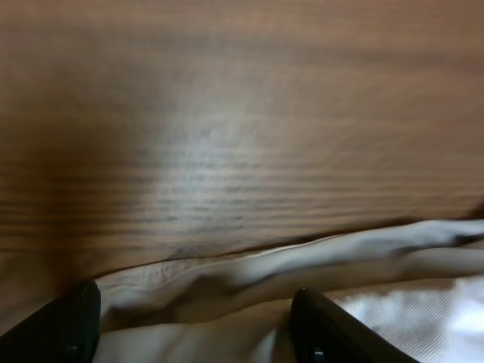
Which way should you move, and how far in each direction, so you point directly at the beige cloth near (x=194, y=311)? Round it.
Answer: Left: 0 centimeters, then down: 4 centimeters.
How much approach distance remains between the fingertips and the beige cloth? Round it.
Answer: 3 centimeters.
